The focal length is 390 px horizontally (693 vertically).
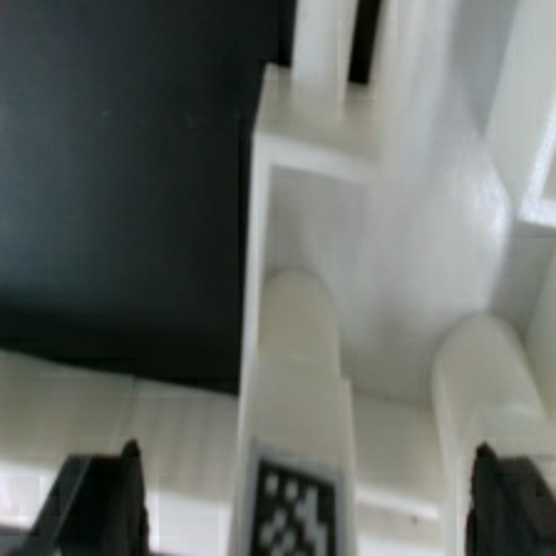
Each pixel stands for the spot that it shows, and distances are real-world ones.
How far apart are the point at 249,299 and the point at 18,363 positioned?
10.7 cm

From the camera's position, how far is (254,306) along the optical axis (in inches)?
4.63

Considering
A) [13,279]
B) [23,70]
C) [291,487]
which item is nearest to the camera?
[291,487]

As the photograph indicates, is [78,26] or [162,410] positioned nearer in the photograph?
[78,26]

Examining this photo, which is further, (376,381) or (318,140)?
(376,381)

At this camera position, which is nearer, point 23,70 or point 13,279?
point 23,70

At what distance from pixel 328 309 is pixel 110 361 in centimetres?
9.0

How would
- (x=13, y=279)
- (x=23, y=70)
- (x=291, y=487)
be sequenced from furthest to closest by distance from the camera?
(x=13, y=279) > (x=23, y=70) > (x=291, y=487)

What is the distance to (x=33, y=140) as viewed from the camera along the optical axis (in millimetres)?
133

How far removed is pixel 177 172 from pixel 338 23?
6.2 cm

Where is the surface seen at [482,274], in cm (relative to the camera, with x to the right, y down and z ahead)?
(7.1, 0.0, 13.9)

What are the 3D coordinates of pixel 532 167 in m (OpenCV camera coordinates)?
(0.063, -0.015, 0.098)

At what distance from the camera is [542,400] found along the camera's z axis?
0.133 metres

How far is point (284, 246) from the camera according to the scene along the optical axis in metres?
0.141

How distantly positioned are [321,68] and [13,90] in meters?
0.101

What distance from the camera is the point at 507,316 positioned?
14.4cm

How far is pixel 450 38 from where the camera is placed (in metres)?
0.115

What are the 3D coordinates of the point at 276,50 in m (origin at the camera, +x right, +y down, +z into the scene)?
(-0.002, -0.038, 0.119)

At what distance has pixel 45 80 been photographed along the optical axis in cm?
12.6

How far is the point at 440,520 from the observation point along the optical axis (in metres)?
0.141

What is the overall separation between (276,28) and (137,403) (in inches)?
3.87

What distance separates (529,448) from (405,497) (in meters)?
0.041

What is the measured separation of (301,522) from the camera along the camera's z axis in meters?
0.097
